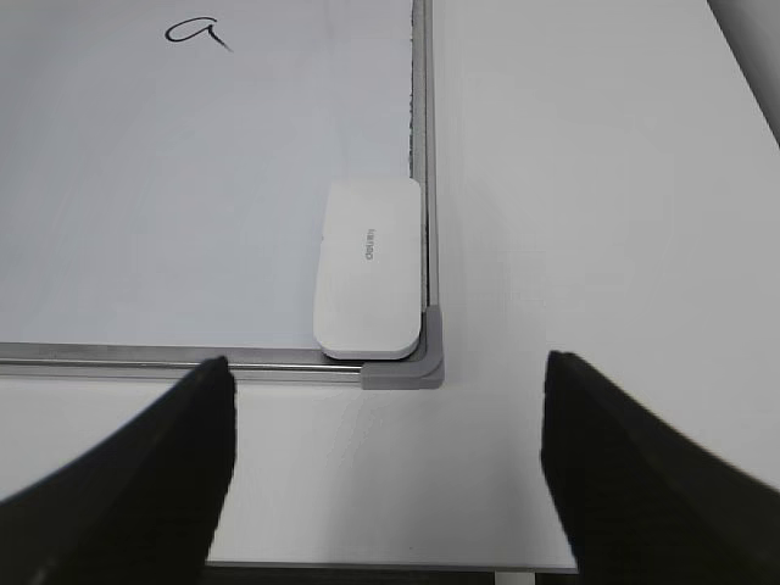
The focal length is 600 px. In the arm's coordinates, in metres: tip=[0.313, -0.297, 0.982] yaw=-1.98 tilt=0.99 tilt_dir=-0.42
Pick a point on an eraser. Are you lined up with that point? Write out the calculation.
Eraser: pixel (368, 269)
Going straight down, the gripper lands at: (375, 549)
Error right in the picture ≈ -0.003 m
Error up in the picture ≈ 0.159 m
Picture right, in the arm's axes = (cos(yaw), sin(yaw)) = (cos(-1.98), sin(-1.98)) = (-0.398, -0.917)
Picture up, in the arm's axes = (-sin(yaw), cos(yaw)) = (0.917, -0.398)
Move = error right * picture right + error up * picture up = -0.003 * (-0.398, -0.917) + 0.159 * (0.917, -0.398) = (0.147, -0.061) m
New position = tip + move = (0.313, -0.297) + (0.147, -0.061) = (0.460, -0.358) m
Length of the move = sqrt(0.147^2 + (-0.061)^2) = 0.159 m
Lined up (within 0.02 m)? 0.159 >= 0.02, so no
